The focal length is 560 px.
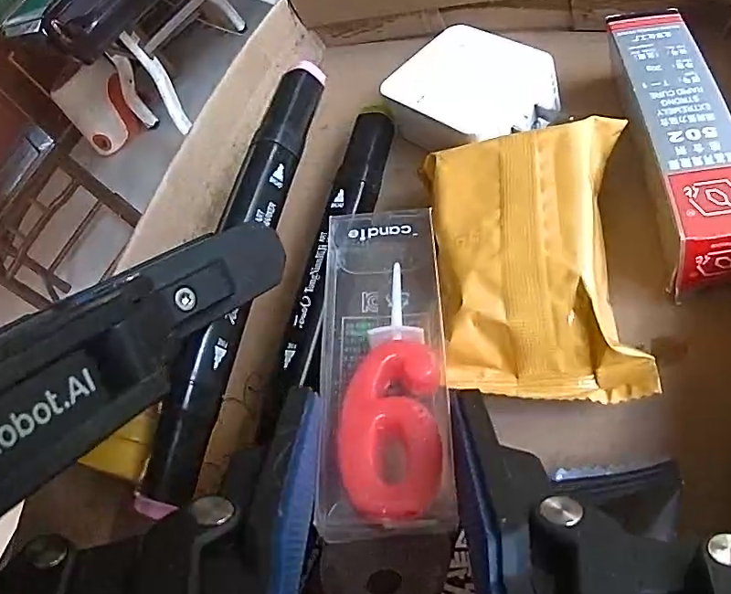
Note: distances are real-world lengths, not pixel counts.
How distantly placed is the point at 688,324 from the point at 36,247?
85.71 inches

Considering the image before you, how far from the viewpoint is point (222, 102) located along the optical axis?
8.67 inches

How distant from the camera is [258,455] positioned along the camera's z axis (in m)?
0.098

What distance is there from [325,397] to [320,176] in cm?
11.8

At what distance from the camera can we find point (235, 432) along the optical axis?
0.173 m

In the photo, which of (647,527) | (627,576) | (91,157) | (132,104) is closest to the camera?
(627,576)

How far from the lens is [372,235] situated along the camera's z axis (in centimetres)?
13.7

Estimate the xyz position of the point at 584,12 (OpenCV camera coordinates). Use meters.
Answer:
(0.087, -0.112, 0.191)

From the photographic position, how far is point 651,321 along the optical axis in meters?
0.140

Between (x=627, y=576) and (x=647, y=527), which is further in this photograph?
(x=647, y=527)

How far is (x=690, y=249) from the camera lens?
12.1 centimetres

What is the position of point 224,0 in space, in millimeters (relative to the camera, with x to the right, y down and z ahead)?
(-601, -1228, 2075)

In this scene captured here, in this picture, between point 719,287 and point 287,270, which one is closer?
point 719,287

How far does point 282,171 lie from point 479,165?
57mm

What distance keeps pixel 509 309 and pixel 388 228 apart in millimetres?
36

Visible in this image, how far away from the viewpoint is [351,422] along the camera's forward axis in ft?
0.390

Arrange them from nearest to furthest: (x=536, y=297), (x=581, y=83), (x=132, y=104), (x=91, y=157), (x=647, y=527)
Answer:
(x=647, y=527) < (x=536, y=297) < (x=581, y=83) < (x=132, y=104) < (x=91, y=157)

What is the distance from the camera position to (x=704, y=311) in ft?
0.441

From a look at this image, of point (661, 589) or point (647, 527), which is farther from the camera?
point (647, 527)

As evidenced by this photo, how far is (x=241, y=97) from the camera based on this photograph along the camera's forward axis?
227 millimetres

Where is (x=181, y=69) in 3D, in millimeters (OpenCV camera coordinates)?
(-803, -968, 2206)

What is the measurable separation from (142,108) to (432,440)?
222.5cm

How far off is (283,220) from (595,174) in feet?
0.392
